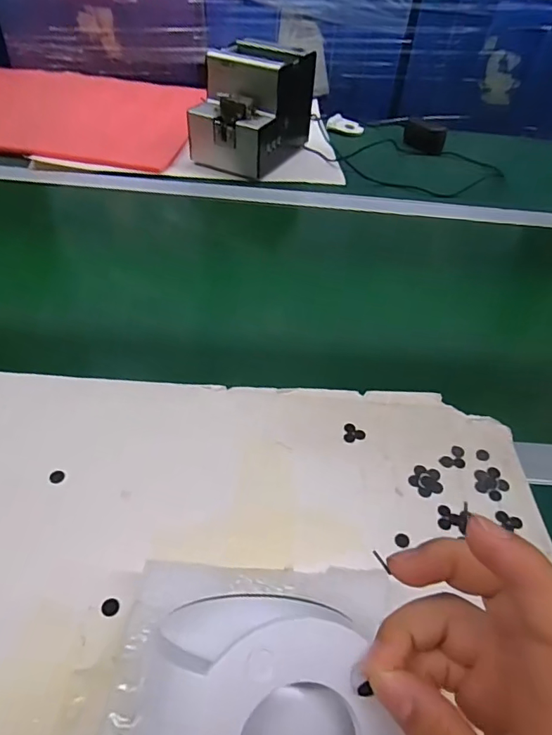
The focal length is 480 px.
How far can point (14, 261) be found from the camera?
1.269 m

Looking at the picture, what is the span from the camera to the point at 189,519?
0.349 metres

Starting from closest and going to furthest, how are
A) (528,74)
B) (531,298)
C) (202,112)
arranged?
(202,112), (528,74), (531,298)

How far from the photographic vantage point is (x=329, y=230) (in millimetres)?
1216

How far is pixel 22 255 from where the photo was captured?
1.275 m

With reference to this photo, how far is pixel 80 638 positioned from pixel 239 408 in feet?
0.656

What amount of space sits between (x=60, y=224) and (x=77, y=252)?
8.8 centimetres

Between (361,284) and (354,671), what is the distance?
3.904 feet

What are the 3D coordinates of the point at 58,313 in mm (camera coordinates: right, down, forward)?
(-626, -157, 1386)

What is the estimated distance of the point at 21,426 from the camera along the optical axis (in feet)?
1.262

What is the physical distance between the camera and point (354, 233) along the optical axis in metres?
1.229

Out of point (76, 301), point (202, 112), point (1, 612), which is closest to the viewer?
point (1, 612)

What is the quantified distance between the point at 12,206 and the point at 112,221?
24.1 cm

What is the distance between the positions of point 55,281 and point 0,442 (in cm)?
109.8

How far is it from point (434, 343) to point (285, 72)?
33.82 inches

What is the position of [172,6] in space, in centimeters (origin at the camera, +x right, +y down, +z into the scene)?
(-19.9, -69.7, 92.4)

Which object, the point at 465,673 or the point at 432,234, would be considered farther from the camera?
the point at 432,234

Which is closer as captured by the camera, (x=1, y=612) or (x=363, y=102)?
(x=1, y=612)

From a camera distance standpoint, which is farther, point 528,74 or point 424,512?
point 528,74

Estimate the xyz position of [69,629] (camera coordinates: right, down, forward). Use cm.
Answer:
(-12.3, 15.6, 28.9)

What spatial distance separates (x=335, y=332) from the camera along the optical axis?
4.417ft

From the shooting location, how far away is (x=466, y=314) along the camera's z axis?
1297 millimetres

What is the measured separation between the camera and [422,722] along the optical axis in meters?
0.155
